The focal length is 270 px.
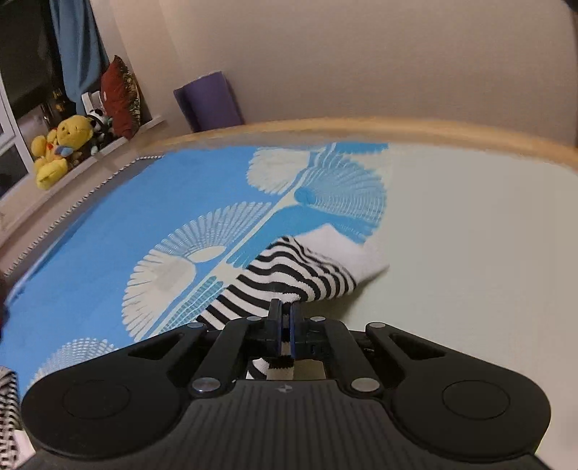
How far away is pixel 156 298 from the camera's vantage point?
0.310 metres

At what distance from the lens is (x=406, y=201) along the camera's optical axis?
1.007 feet

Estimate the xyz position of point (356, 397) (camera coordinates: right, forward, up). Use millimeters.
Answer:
(16, 53, -36)

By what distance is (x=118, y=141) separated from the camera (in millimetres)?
960

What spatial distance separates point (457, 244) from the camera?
9.18 inches

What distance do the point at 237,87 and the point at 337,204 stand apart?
0.920 m

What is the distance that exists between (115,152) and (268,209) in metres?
0.980

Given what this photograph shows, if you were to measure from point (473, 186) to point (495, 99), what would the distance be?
55.2 cm

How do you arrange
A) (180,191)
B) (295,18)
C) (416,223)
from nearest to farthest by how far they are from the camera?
(416,223) < (180,191) < (295,18)

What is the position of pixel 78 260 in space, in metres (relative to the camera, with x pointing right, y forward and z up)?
(-0.487, 0.488, -0.045)

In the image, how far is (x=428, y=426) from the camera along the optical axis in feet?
0.126

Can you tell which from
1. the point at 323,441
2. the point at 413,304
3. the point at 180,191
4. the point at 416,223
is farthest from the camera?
the point at 180,191

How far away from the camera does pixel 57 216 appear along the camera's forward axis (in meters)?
0.798

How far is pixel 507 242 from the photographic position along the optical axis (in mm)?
209

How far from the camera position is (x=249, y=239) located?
0.347m

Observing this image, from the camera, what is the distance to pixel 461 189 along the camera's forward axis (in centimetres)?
28.9

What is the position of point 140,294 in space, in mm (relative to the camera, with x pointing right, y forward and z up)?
(-200, 325, -73)

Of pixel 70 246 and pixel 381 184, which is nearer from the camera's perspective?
pixel 381 184

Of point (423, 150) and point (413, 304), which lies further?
point (423, 150)

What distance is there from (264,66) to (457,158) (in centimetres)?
82.6

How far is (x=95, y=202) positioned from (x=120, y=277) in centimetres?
64.0

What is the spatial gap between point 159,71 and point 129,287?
1.125 metres

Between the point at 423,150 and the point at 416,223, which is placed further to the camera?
the point at 423,150
